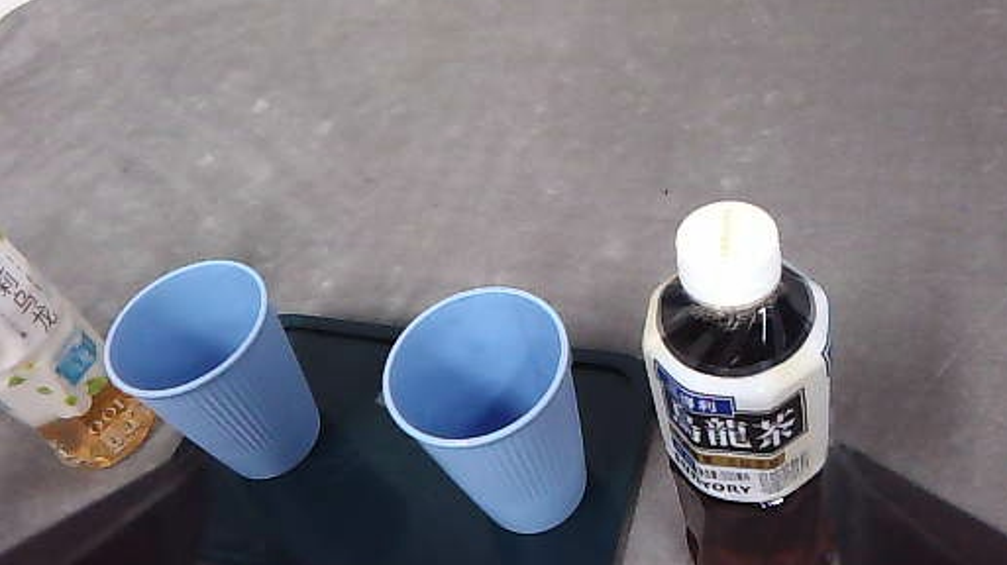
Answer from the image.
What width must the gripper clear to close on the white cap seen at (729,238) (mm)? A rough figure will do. 29
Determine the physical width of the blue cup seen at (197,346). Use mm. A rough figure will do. 75
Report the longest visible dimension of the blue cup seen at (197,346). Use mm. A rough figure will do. 118
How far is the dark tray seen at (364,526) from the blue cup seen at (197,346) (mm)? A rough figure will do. 131
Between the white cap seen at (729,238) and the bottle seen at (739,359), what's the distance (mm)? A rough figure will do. 39
